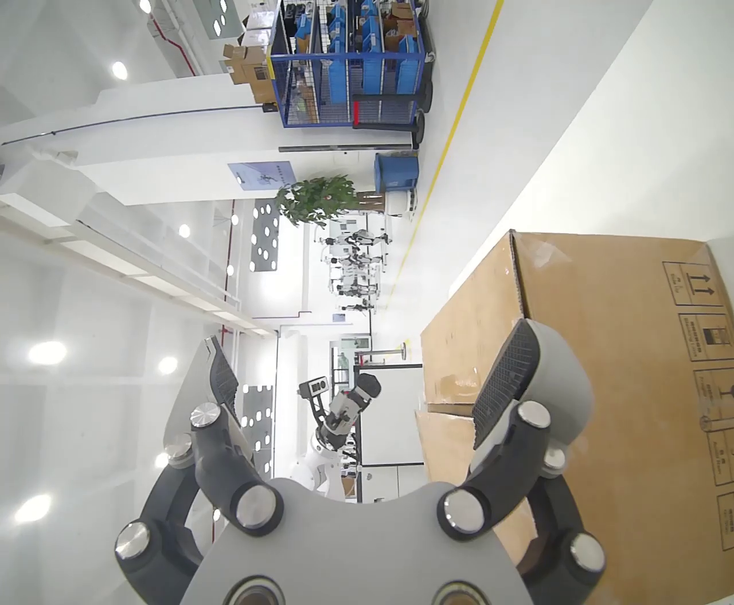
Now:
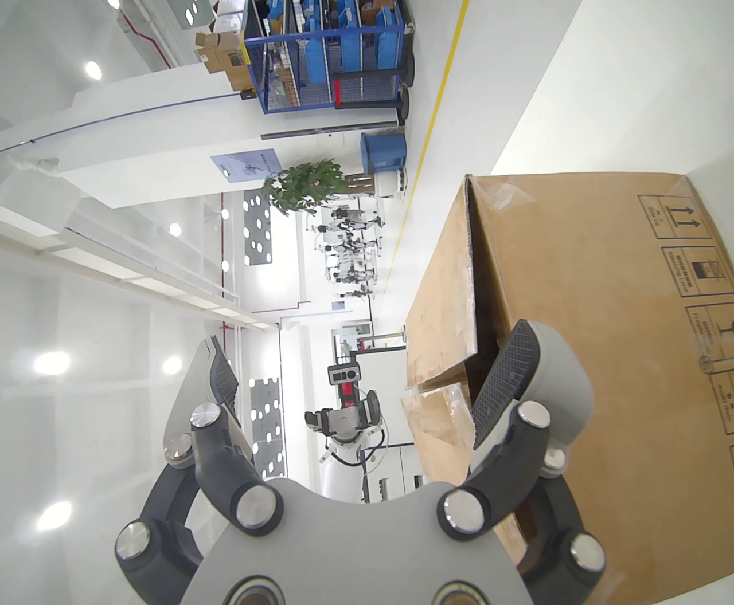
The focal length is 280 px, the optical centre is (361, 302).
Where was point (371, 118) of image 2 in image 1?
[387, 139]
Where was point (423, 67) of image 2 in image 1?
[440, 95]
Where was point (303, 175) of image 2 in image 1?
[316, 189]
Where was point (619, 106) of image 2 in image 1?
[642, 168]
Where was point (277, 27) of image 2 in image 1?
[303, 46]
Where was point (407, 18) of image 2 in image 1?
[429, 47]
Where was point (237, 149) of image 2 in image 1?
[254, 158]
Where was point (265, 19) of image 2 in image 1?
[292, 37]
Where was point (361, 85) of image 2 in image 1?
[379, 107]
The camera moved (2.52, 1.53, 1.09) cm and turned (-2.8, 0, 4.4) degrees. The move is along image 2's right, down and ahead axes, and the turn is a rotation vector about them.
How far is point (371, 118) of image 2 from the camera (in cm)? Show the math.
In image 1: (387, 139)
Lens distortion: small
Without the rotation = (387, 139) rotated by (2.8, 0, -4.4) degrees = (374, 119)
Shift in x = 374 - 371 = 3 px, too small to triangulate
Depth by eye ≈ 321.9 cm
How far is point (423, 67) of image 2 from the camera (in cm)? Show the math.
In image 1: (440, 95)
Lens distortion: too large to triangulate
Depth by eye ≈ 261.2 cm
